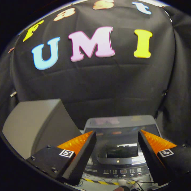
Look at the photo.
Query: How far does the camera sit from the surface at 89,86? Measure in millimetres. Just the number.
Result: 736
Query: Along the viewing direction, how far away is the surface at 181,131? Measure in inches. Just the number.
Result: 16.9
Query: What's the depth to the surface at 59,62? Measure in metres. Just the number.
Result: 0.645
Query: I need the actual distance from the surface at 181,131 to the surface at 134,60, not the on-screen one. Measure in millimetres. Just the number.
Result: 879
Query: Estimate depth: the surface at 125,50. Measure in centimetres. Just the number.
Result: 55.2
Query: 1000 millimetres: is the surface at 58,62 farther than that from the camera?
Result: no
